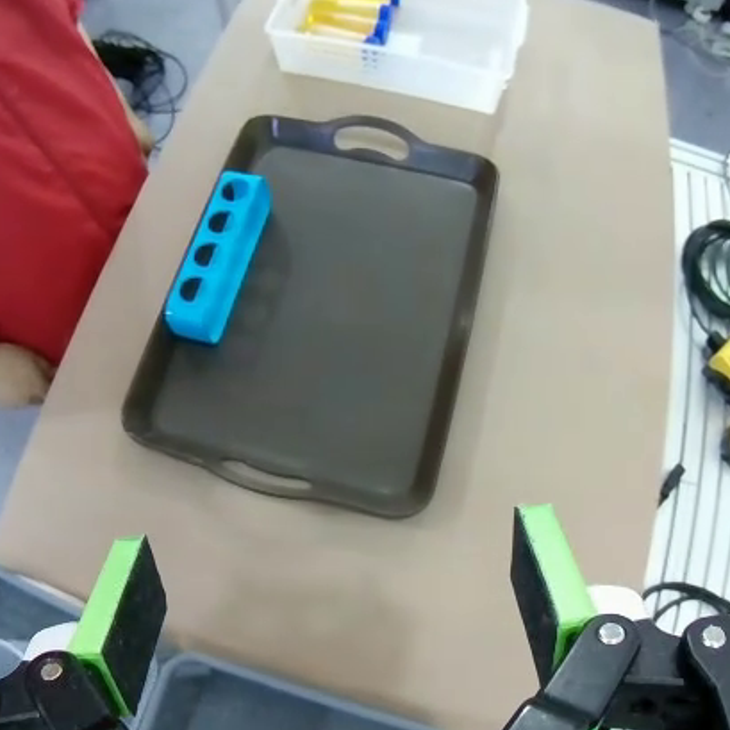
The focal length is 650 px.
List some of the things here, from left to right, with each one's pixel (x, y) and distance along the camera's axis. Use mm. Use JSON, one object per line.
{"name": "coiled black cable", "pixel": [156, 79], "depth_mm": 2046}
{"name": "blue block with holes", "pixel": [202, 297], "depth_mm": 580}
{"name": "dark brown tray", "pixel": [334, 373], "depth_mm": 598}

